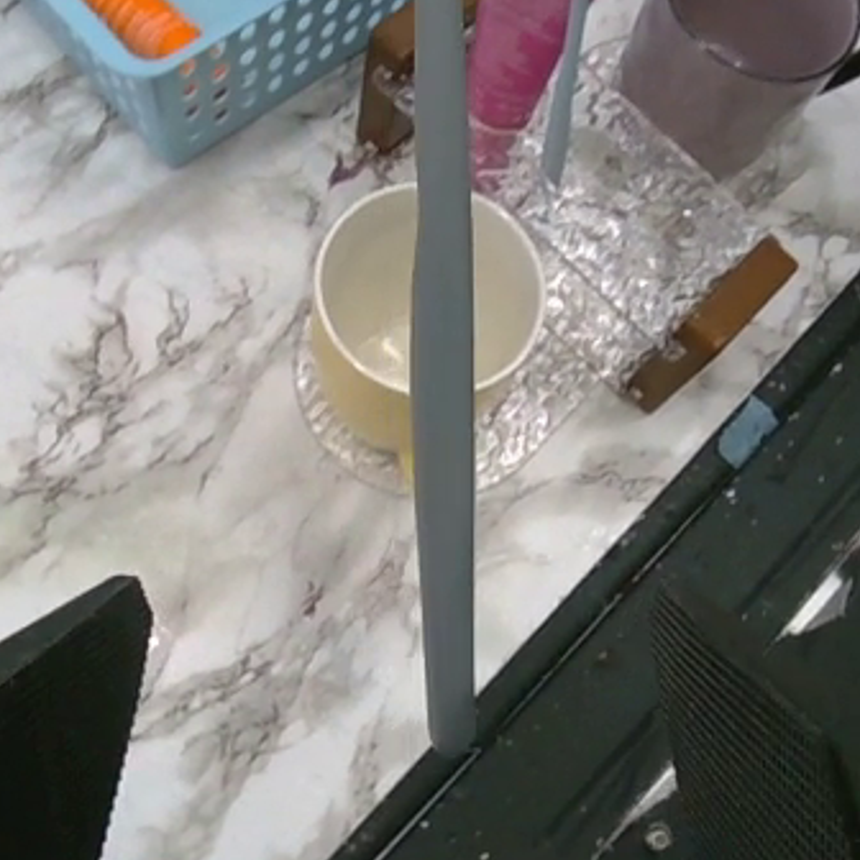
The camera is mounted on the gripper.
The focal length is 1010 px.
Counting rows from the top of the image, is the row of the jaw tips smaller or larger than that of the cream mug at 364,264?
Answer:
Larger.
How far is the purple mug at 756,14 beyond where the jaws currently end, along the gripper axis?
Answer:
About 391 millimeters.
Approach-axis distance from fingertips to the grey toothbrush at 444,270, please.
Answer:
About 28 millimeters.
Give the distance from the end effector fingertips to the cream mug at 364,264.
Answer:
About 251 millimeters.
